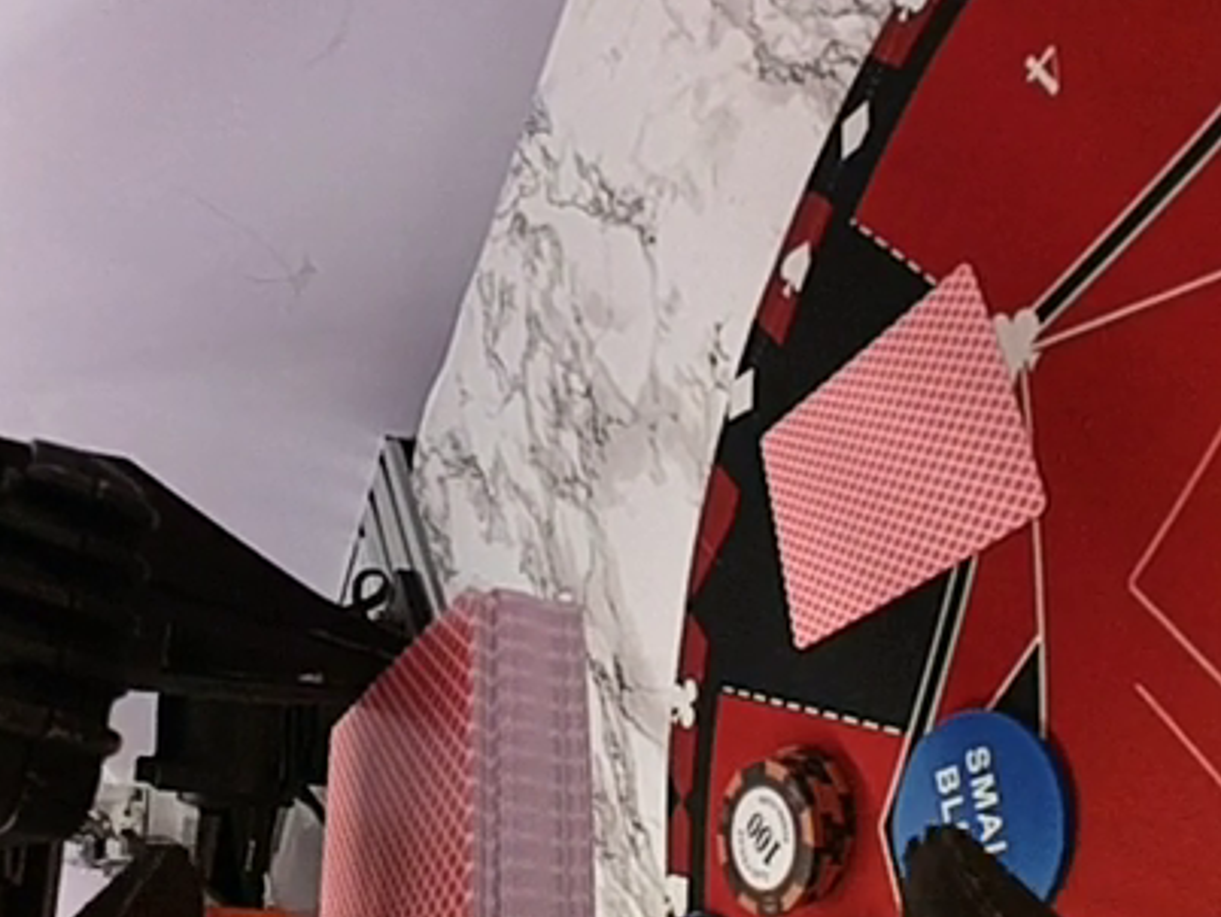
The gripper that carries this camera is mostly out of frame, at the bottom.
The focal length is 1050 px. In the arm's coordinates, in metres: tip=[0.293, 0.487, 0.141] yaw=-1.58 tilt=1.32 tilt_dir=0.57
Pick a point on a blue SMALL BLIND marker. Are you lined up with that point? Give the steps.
Blue SMALL BLIND marker: at (979, 775)
Where the gripper would land if lowered straight down: (558, 901)
Gap right in the image ≈ -0.054 m, ignoring height (the point only appears right of the landing spot because of the viewpoint)
Gap up in the image ≈ 0.018 m
Image right, in the arm's axes = (cos(yaw), sin(yaw)) = (cos(-1.58), sin(-1.58)) = (-0.009, -1.000)
Image up, in the arm's axes = (-sin(yaw), cos(yaw)) = (1.000, -0.009)
Move = gap right × image right + gap up × image up = -0.054 × (-0.009, -1.000) + 0.018 × (1.000, -0.009) = (0.018, 0.054) m
Target = tip + move = (0.293, 0.487) + (0.018, 0.054) = (0.311, 0.541) m
Distance to move = √(0.018² + 0.054²) = 0.057 m
Lined up (within 0.02 m)? 0.057 ≥ 0.02, so no
